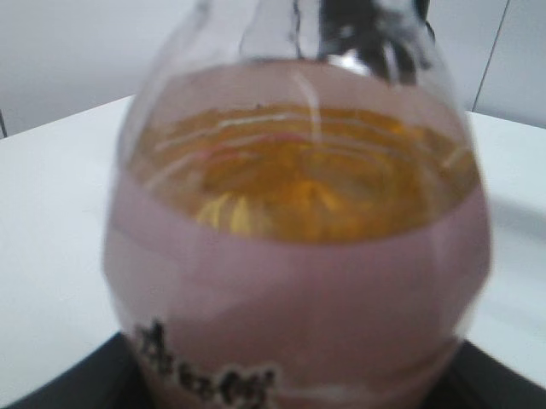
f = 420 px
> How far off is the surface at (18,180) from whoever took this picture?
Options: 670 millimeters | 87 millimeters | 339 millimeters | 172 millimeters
339 millimeters
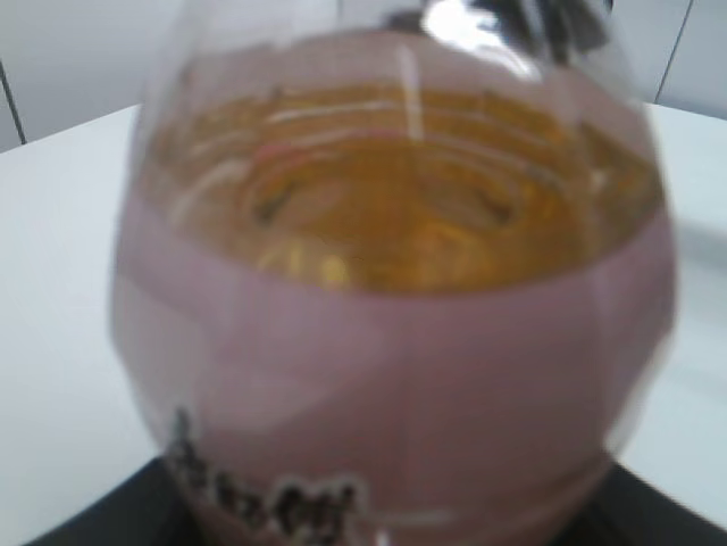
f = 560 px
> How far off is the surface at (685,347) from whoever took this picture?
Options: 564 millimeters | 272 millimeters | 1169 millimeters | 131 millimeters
272 millimeters
